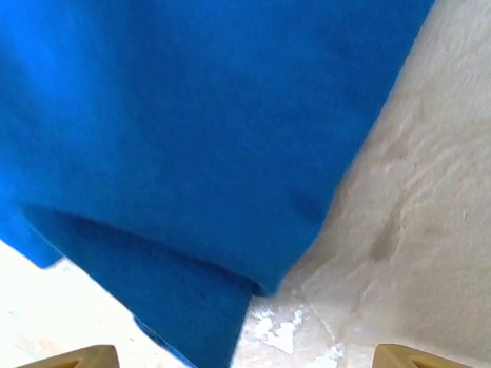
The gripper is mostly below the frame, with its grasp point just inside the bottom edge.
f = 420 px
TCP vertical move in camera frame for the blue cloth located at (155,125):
up
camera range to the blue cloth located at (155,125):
89 millimeters
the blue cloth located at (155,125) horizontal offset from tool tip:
left 20 millimeters
